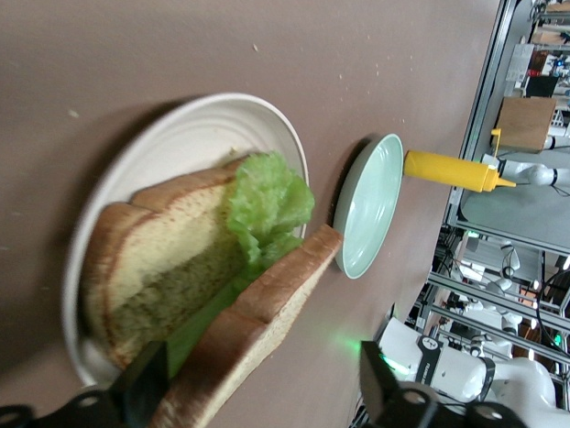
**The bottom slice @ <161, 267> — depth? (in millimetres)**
194 millimetres

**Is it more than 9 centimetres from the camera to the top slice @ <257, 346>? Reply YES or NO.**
YES

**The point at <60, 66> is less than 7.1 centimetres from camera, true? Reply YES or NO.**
NO

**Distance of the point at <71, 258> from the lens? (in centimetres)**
15.5 centimetres

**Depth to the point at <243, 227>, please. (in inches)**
9.0 inches

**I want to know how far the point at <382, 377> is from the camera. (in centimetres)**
12.0 centimetres

